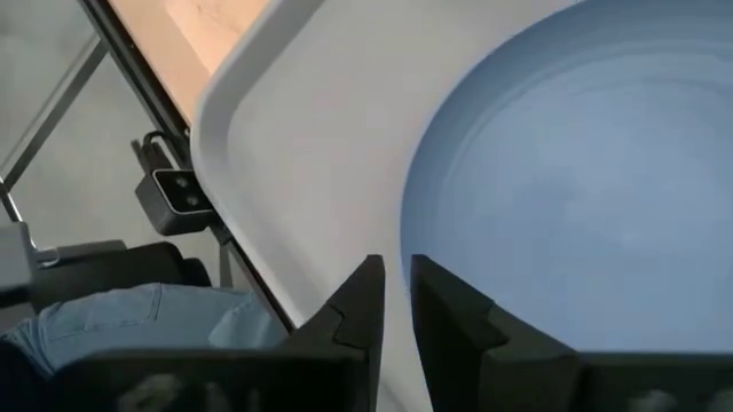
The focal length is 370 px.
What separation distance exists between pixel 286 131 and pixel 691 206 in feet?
0.84

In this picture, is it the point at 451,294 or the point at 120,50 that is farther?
the point at 120,50

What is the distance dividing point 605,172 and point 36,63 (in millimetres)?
2610

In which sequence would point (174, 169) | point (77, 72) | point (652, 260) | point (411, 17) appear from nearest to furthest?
point (652, 260), point (411, 17), point (174, 169), point (77, 72)

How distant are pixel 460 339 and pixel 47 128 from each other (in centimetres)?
250.7

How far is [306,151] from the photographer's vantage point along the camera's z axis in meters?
0.28

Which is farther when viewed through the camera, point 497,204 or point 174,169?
point 174,169

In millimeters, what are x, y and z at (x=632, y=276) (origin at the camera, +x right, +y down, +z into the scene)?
(148, 40, 202)

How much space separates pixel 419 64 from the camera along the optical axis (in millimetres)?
245

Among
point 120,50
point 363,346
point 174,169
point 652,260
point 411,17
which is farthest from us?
point 120,50

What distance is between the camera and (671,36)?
194 millimetres

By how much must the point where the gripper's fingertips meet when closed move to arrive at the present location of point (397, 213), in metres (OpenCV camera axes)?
(0.012, -0.012, 0.144)

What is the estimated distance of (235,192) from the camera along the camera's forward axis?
296mm

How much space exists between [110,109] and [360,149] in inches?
74.97

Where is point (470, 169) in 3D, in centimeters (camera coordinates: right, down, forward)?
(6.6, -2.2, 23.4)

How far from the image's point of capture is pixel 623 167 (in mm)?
203

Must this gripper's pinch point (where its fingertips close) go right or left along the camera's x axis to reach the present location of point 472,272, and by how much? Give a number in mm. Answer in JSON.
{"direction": "right", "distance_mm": 57}

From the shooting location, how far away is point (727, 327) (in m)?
0.19

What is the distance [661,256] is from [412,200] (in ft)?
0.46

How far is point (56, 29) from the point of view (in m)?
1.83

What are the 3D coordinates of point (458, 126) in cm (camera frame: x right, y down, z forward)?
(5.9, -5.0, 23.5)

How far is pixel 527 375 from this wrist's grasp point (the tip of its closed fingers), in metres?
0.07

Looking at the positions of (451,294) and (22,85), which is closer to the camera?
(451,294)

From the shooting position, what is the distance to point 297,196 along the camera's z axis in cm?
28.5

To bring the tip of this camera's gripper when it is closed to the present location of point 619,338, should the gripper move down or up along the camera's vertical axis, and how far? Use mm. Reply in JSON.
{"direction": "down", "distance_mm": 56}

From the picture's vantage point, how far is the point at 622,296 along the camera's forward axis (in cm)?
20.4

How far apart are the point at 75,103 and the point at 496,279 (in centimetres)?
224.0
